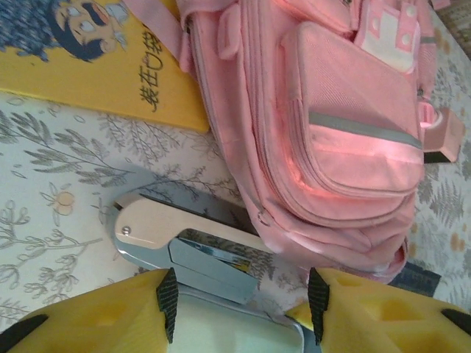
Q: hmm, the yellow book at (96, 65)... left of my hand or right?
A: Left.
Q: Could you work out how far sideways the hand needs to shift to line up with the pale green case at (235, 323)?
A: Left by 0.004 m.
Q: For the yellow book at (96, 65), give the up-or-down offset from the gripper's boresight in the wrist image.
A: Up by 0.054 m.
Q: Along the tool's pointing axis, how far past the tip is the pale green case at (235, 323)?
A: About 0.095 m.
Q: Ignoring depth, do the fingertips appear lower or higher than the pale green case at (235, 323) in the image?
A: Higher.
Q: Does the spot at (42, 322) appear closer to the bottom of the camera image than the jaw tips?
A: Yes.
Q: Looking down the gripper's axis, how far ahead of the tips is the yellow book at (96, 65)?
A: About 0.158 m.
